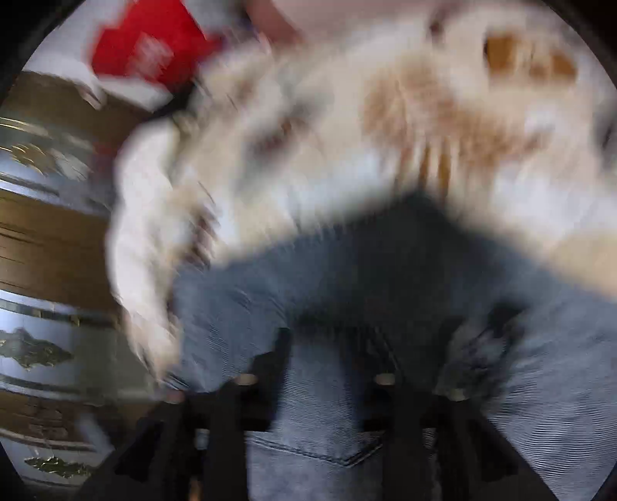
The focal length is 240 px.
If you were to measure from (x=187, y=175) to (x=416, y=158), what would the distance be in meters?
0.31

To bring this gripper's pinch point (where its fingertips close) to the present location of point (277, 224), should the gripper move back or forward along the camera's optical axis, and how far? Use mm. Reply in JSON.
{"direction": "forward", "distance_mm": 60}

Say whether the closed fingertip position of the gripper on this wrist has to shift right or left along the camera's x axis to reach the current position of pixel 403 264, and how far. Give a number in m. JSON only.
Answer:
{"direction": "right", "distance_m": 0.049}

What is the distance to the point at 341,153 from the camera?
16.9 cm

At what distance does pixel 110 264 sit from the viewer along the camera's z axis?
43.6 cm

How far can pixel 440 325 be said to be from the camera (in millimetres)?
107

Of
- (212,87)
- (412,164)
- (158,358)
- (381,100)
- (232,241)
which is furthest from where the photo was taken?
(212,87)

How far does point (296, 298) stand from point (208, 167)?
0.875ft

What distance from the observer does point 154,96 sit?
0.49 m

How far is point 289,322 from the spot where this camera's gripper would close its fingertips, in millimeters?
31

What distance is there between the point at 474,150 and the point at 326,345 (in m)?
0.16

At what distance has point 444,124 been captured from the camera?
12.4 cm

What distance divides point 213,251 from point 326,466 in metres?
0.23

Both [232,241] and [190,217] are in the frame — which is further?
[190,217]

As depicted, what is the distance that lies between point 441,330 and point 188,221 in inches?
12.59

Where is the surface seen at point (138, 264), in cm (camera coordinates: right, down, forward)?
(-35.2, -1.2, 38.7)

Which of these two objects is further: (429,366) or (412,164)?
(412,164)

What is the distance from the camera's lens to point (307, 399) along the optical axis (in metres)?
0.14

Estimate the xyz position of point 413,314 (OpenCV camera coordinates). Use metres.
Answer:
(0.054, 0.023, 0.117)

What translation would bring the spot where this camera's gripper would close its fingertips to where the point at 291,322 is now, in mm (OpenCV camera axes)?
(-15, -2, 27)

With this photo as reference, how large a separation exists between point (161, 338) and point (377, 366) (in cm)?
29.7

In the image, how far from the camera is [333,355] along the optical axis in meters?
0.14

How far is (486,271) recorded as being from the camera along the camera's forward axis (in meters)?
0.10

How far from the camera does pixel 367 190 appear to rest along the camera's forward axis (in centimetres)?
15.0

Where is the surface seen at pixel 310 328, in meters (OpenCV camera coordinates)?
(-0.001, 0.037, 0.150)

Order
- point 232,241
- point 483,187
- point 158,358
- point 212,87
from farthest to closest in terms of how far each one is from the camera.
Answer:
point 212,87
point 158,358
point 232,241
point 483,187

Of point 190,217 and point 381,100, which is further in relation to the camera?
point 190,217
